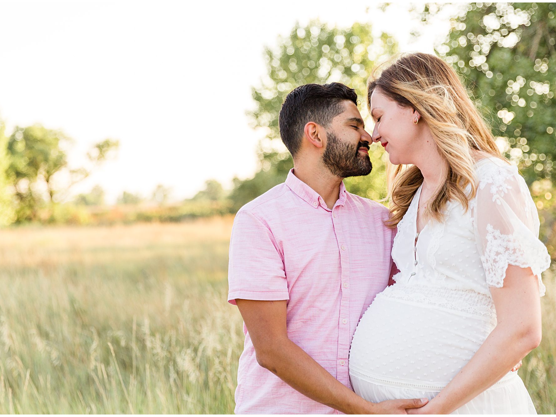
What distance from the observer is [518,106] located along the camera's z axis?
19.2ft

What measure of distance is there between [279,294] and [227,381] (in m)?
2.05

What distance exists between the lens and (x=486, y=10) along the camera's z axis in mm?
6204

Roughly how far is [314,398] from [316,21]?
14.8 m

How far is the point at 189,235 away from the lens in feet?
49.7

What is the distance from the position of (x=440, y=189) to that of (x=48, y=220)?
90.0 ft

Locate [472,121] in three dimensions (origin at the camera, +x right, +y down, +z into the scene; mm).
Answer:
(907, -405, 2230)

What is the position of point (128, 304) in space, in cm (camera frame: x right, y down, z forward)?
(-184, 119, 583)

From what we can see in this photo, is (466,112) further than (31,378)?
No

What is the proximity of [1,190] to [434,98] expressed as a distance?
1522 cm

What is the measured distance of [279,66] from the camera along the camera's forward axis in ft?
48.9

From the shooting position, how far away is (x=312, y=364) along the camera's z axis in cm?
202

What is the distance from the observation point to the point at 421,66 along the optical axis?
223cm

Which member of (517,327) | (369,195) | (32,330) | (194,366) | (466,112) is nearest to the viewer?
(517,327)

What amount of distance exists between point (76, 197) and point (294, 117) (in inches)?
1147

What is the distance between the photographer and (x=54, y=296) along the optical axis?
6010 mm

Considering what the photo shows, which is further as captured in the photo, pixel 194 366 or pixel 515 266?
pixel 194 366

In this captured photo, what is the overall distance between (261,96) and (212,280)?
862 cm

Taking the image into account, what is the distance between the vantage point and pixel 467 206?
1946mm

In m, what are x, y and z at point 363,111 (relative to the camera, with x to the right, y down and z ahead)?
(1.46, -1.65, 8.12)

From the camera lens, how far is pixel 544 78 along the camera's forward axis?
580cm

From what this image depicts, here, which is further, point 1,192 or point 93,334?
point 1,192

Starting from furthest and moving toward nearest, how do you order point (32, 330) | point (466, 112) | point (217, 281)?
1. point (217, 281)
2. point (32, 330)
3. point (466, 112)
